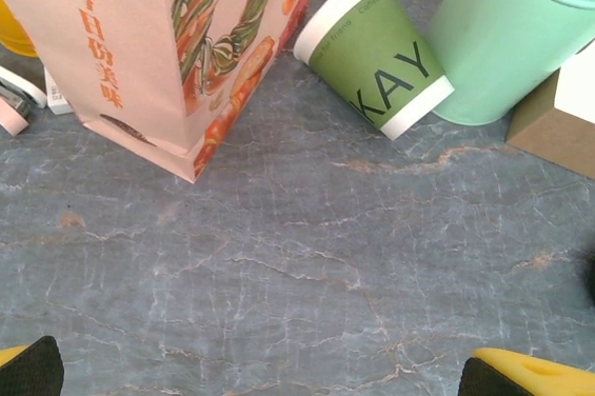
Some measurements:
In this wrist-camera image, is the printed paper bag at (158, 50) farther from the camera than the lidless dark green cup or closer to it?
closer
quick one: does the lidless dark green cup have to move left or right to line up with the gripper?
left
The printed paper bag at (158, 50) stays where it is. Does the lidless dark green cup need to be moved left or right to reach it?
left
